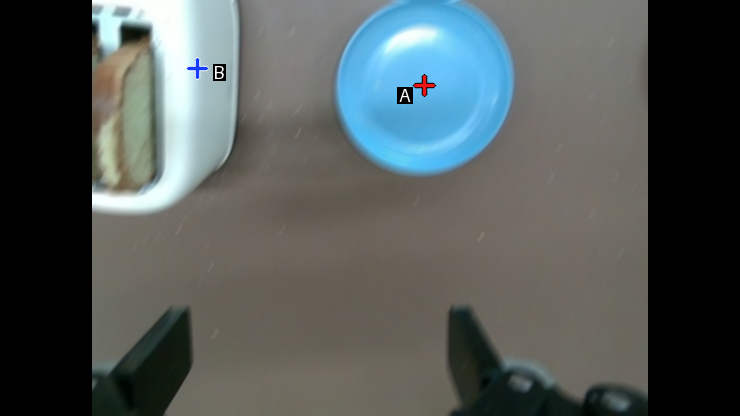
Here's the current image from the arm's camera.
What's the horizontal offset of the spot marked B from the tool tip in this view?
left by 0.115 m
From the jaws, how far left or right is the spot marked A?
right by 0.099 m
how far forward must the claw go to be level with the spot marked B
roughly 0.208 m
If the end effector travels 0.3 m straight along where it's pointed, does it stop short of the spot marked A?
yep
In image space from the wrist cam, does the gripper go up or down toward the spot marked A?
up
